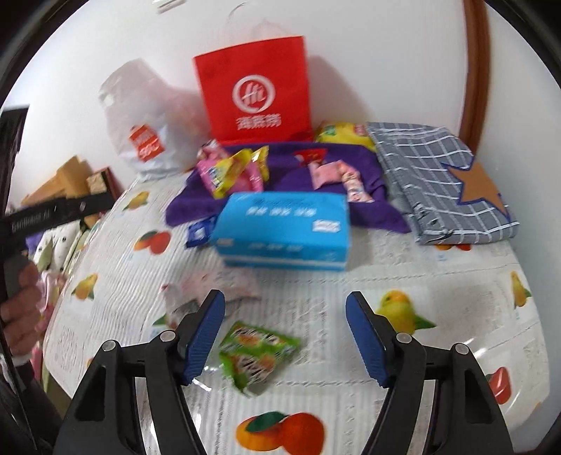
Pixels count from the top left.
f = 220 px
* **further back: the green snack packet or the yellow chip bag near (337, 133):** The yellow chip bag.
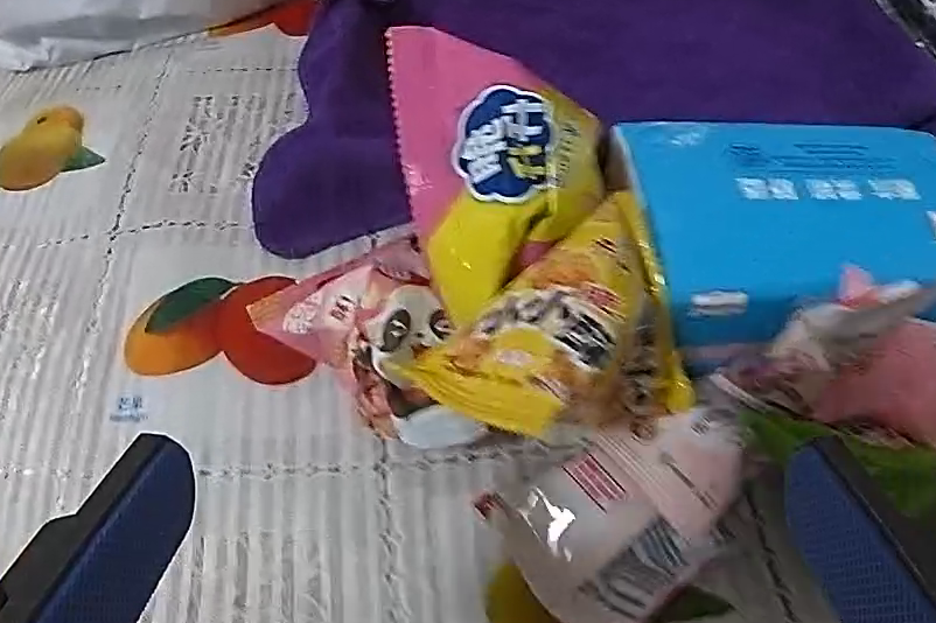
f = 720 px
* **further back: the purple towel or the yellow packet near (546, 345):** The purple towel.
